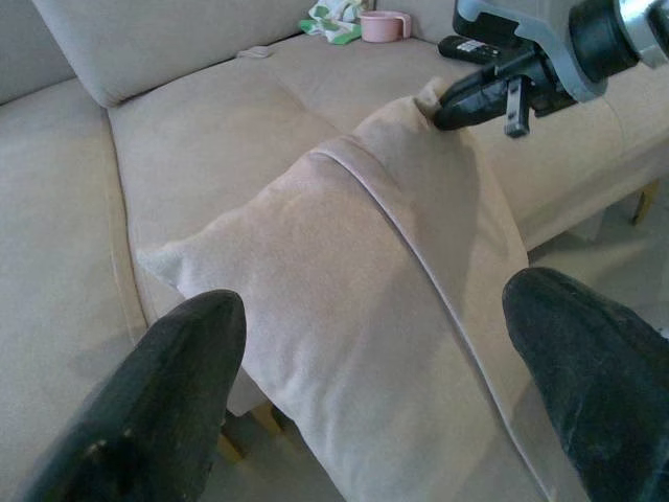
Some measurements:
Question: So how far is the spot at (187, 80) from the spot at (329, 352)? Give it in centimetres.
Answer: 71.9cm.

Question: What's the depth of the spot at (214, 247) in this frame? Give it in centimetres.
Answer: 25.5cm.

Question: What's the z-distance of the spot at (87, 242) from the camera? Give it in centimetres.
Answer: 47.3cm.

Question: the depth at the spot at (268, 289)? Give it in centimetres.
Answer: 25.3cm.

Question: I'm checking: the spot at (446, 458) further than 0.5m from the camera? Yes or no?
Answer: No.

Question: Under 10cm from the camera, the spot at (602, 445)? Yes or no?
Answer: Yes.

